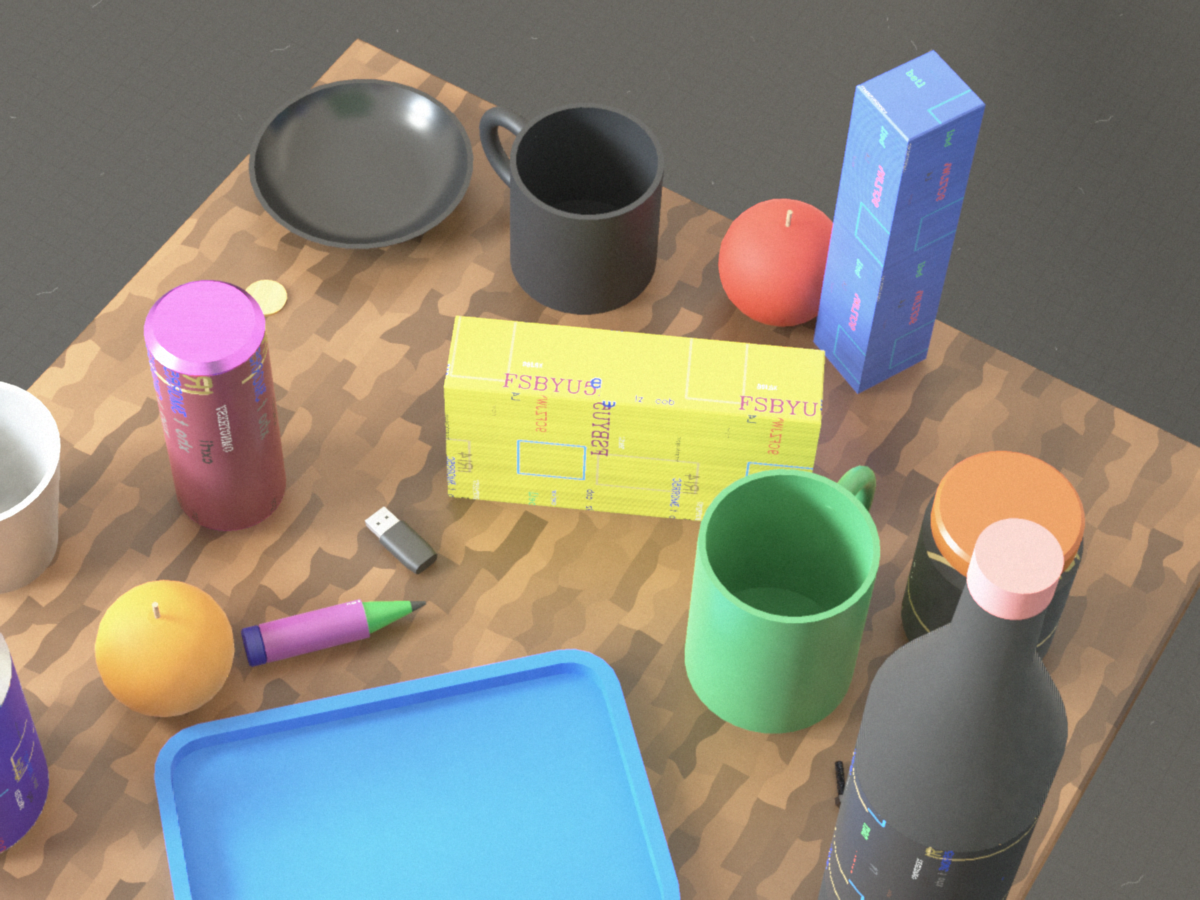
The scene depth at the surface at (216,245) is 1.29 m.
The bolt at (840,782) lies at roughly 1.11 m from the camera.
Of the two, the surface at (354,837) and the bowl at (360,163), the farther is the bowl at (360,163).
The plug at (402,541) has a depth from the camera of 1.18 m.
